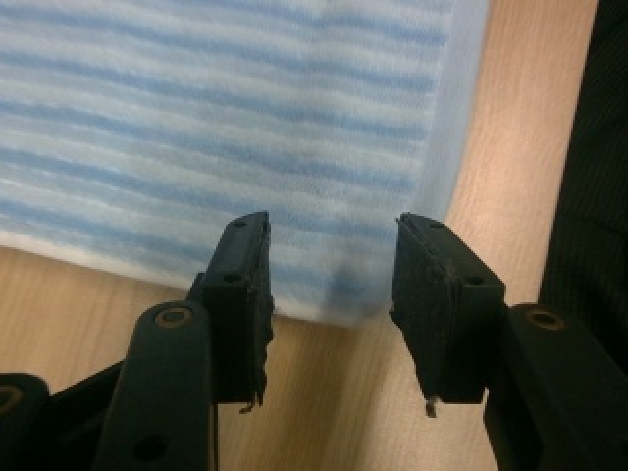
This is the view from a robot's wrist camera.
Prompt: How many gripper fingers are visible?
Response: Two

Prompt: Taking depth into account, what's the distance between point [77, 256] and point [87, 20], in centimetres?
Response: 9.7 centimeters

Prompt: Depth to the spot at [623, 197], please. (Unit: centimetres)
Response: 17.1 centimeters

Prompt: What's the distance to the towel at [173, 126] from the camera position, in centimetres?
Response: 16.0 centimeters

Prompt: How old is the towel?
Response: Can't tell from the photo

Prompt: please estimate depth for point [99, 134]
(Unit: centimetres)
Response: 16.0 centimeters

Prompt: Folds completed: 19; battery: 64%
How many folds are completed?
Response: 19 folds have been completed.

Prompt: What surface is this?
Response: A light wood-look surface

